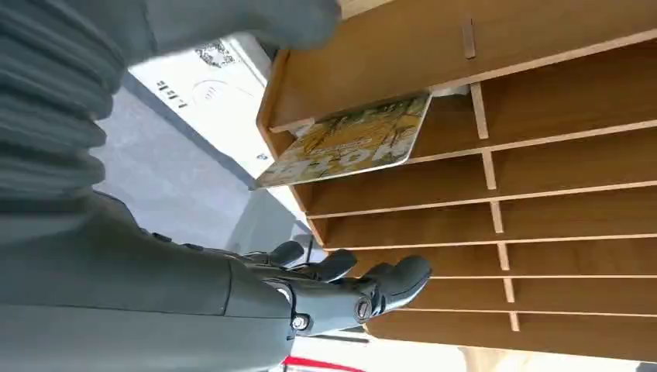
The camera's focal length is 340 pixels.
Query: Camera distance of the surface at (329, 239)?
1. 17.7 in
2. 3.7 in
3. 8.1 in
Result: 3
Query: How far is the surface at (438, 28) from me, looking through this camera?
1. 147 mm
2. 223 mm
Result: 1
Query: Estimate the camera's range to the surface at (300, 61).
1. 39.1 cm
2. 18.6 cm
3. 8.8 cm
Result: 2
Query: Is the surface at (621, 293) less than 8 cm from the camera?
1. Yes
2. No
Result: 2
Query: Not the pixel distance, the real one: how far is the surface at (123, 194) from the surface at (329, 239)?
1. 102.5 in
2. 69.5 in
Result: 1
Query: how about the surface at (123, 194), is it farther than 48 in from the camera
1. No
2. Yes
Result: 2
